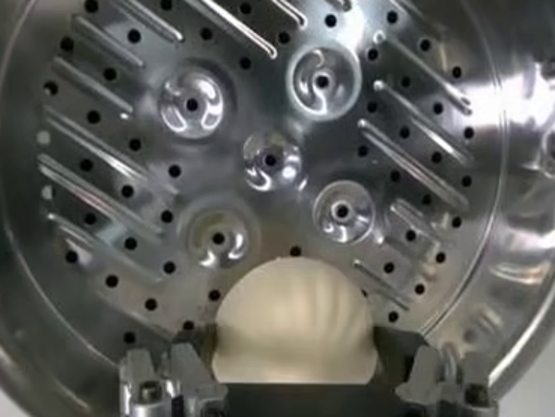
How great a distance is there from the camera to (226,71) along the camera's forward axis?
10.29 inches

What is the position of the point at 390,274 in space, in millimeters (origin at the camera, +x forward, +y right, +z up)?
(295, 68, -40)

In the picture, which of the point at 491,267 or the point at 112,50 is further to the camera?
the point at 491,267

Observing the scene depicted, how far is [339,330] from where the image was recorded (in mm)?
228

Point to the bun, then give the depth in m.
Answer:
(288,325), 0.226 m

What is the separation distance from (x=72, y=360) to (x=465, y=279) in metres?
0.230

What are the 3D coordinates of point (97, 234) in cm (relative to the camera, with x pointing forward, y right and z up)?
(26.6, -9.8, -1.4)

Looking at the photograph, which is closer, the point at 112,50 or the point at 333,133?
the point at 112,50

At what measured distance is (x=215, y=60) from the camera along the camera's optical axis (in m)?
0.260

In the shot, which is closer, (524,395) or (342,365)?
(342,365)

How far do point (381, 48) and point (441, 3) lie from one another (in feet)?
0.140

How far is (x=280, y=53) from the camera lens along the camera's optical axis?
0.870 feet

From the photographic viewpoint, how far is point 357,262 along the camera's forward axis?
0.292 meters

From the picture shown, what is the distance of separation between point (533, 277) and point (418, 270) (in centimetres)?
6.5

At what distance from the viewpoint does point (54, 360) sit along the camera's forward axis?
0.243 m

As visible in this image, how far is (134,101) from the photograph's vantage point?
257 millimetres

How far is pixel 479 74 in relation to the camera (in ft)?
0.937

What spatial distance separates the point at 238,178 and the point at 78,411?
0.457ft
